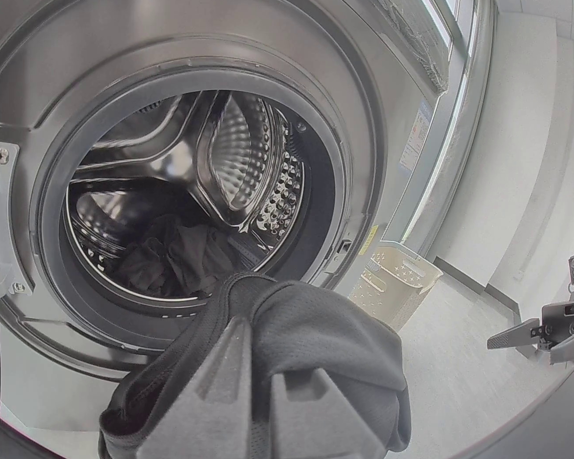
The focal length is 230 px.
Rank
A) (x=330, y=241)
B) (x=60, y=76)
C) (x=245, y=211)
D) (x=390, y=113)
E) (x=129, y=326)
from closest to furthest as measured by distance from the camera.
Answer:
(x=60, y=76) → (x=129, y=326) → (x=390, y=113) → (x=330, y=241) → (x=245, y=211)

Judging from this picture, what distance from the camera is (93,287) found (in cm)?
19.7

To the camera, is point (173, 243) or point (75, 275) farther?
point (173, 243)

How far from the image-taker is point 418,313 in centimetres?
121.9

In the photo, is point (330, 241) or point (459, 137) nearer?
point (330, 241)

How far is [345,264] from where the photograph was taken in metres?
0.371

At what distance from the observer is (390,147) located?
0.281 m

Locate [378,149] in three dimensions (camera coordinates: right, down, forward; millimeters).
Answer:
(118, -98, 271)

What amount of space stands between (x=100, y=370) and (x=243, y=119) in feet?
1.692

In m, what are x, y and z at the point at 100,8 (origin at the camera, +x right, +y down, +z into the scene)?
(-0.105, -0.125, 0.065)

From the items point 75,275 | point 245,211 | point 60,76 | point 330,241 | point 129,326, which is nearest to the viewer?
point 60,76

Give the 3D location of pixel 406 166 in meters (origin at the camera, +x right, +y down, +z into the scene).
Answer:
(0.189, -0.093, 0.333)

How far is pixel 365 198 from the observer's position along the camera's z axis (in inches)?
12.33

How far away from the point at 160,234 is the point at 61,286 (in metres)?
0.261

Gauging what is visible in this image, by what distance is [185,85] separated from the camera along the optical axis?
0.396 feet

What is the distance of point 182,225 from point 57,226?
273 mm

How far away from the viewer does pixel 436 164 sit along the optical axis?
176.4cm

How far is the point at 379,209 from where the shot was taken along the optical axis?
0.344m

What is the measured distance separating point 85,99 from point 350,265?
0.386 metres

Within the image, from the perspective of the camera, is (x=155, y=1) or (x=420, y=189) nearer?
(x=155, y=1)

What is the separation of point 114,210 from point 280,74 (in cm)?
43.0

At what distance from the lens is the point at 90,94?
0.091 meters

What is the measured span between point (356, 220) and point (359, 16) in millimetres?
255
